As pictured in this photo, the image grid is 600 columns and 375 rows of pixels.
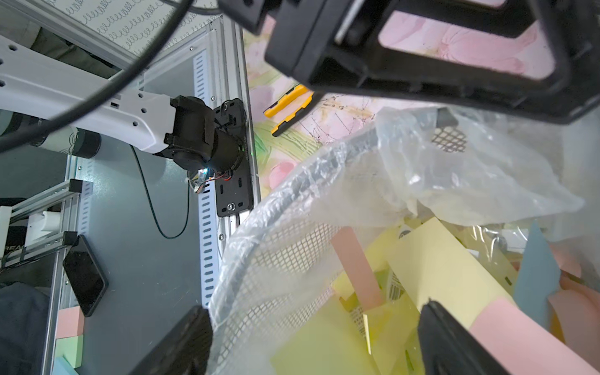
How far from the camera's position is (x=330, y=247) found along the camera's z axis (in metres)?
0.187

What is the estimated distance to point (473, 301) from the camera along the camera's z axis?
0.172 m

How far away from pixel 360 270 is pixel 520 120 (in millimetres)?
134

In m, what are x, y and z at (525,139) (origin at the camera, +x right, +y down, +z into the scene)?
(0.078, -0.016, 0.093)

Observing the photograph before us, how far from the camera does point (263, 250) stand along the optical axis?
141mm

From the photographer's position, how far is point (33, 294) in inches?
28.66

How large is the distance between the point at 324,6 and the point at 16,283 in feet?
3.289

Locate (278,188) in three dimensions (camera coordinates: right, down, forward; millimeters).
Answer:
(-10, 0, 134)

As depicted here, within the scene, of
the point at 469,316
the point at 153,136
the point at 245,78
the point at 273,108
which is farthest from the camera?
the point at 245,78

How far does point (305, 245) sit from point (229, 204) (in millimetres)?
345

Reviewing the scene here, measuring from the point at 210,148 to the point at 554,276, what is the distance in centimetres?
40.0

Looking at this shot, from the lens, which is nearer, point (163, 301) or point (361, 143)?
point (361, 143)

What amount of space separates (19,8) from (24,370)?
70.7 cm

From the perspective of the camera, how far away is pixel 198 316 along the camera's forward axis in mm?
91

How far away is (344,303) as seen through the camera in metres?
0.218

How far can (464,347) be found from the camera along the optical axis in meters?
0.076

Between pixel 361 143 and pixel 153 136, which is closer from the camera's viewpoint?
pixel 361 143

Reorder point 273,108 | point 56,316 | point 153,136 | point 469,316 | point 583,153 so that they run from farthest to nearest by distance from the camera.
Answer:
point 56,316
point 273,108
point 153,136
point 469,316
point 583,153

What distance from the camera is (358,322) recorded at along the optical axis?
209 mm

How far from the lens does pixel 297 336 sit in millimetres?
192

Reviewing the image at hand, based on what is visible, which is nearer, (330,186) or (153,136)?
(330,186)

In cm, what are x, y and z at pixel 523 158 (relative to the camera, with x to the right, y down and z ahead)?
(7.9, -1.0, 9.5)

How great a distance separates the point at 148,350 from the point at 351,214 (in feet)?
1.726
